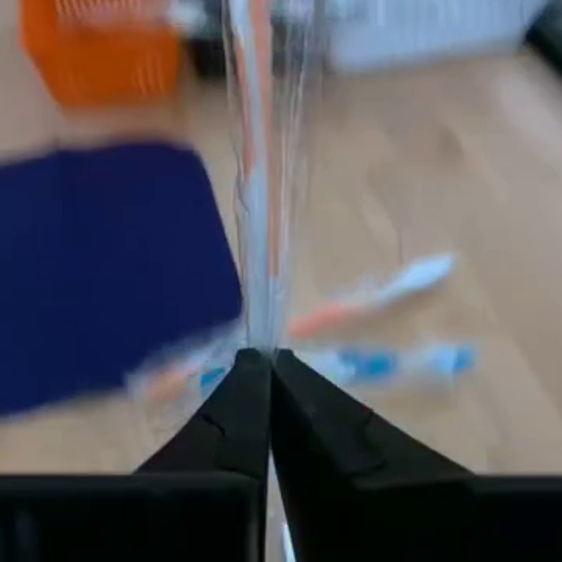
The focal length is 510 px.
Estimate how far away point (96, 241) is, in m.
0.310
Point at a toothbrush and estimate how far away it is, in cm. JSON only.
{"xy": [428, 270], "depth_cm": 29.6}
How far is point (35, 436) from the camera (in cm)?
24.6
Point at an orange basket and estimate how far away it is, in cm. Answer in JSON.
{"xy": [103, 44], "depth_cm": 33.9}
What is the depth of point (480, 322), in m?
0.278
